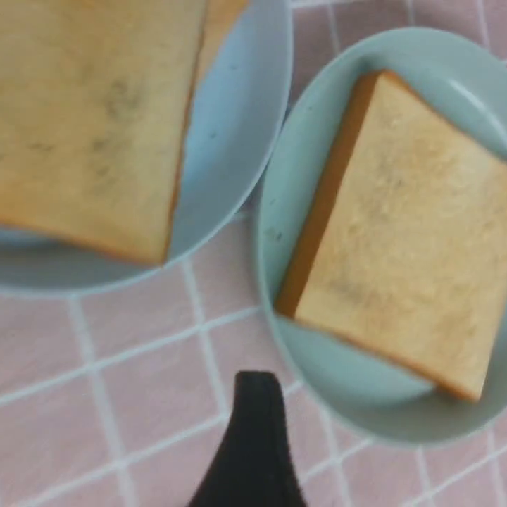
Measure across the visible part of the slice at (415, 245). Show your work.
Physical size ≈ 10.7 cm
Edges: (376, 354), (457, 130)
Size in pixels = sqrt((457 - 376)^2 + (354 - 130)^2) = 238 px
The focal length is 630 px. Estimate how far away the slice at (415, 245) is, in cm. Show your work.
Depth = focal length * physical size / size in pixels = 630 * 10.7 / 238 = 28.3 cm
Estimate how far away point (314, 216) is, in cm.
26.4
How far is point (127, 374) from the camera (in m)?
0.242
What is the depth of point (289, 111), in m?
0.267
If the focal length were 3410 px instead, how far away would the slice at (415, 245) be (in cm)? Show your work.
Depth = focal length * physical size / size in pixels = 3410 * 10.7 / 238 = 153.3 cm
